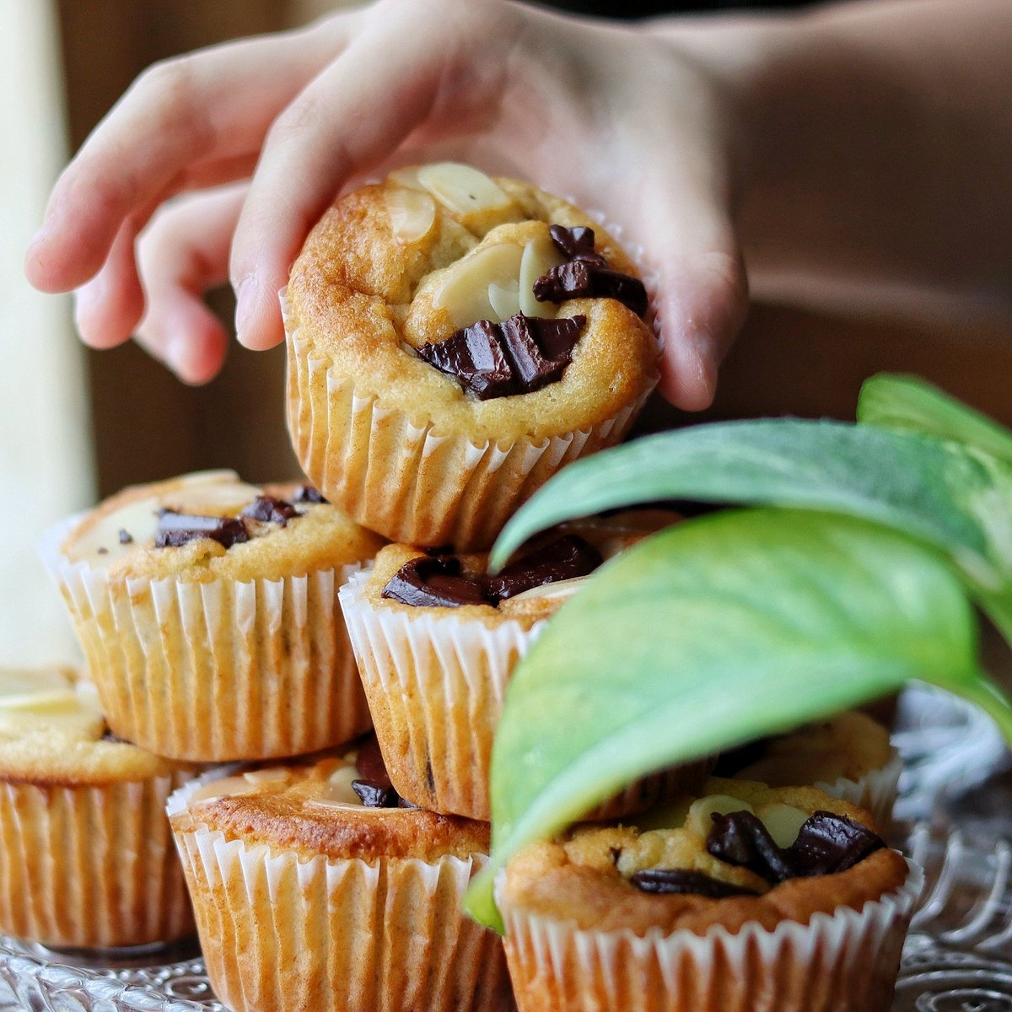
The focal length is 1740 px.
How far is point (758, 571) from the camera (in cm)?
23.0
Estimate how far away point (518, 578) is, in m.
0.30
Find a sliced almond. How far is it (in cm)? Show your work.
Location: (461, 187)
Edges: (417, 172), (508, 203)
Apparent size = sqrt((508 - 417)^2 + (203 - 172)^2) = 96 px
True size: about 1.9 cm
Distance = focal length * true size / apparent size = 1740 * 1.9 / 96 = 34.4 cm
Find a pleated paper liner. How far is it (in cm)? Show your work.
Location: (455, 704)
Edges: (340, 598), (628, 814)
Apparent size = sqrt((628 - 340)^2 + (814 - 598)^2) = 360 px
True size: about 6.3 cm
Distance = focal length * true size / apparent size = 1740 * 6.3 / 360 = 30.4 cm
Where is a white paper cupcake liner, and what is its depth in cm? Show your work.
Location: (418, 457)
Edges: (290, 430), (616, 442)
Apparent size = sqrt((616 - 290)^2 + (442 - 430)^2) = 326 px
True size: about 5.9 cm
Distance = focal length * true size / apparent size = 1740 * 5.9 / 326 = 31.5 cm
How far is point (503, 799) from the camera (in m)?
0.24
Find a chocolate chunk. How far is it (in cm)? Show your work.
Location: (506, 353)
Edges: (429, 363), (578, 339)
Apparent size = sqrt((578 - 429)^2 + (363 - 339)^2) = 151 px
True size: about 2.7 cm
Distance = focal length * true size / apparent size = 1740 * 2.7 / 151 = 31.1 cm
